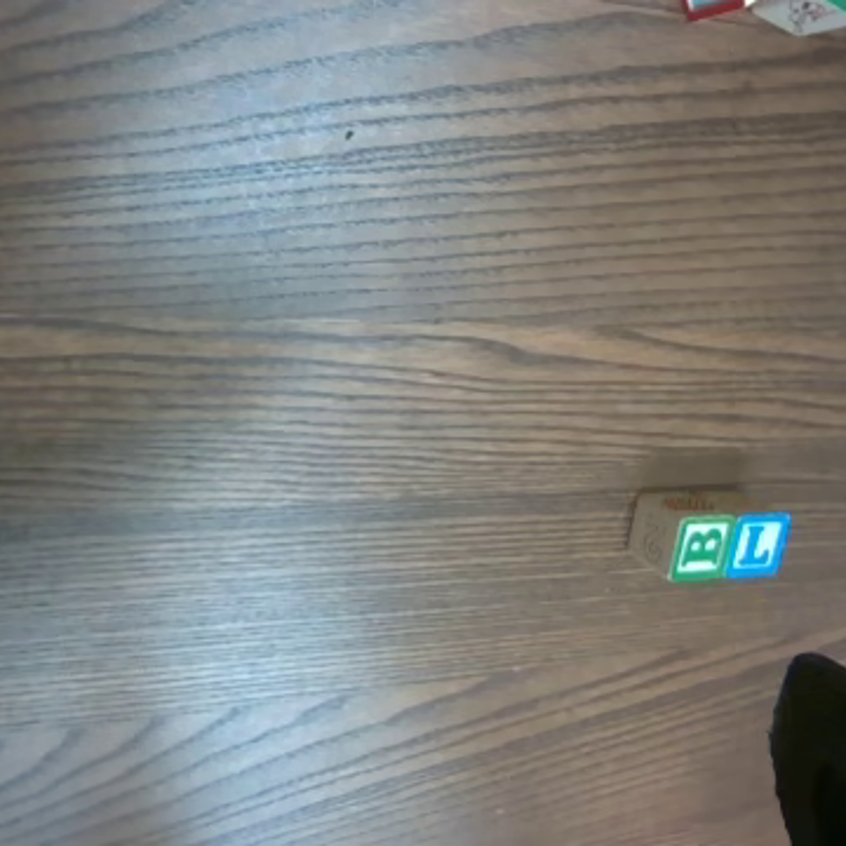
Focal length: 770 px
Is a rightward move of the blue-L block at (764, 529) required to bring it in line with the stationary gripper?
no
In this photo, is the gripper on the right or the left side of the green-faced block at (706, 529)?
left
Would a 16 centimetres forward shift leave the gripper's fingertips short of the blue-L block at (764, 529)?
yes
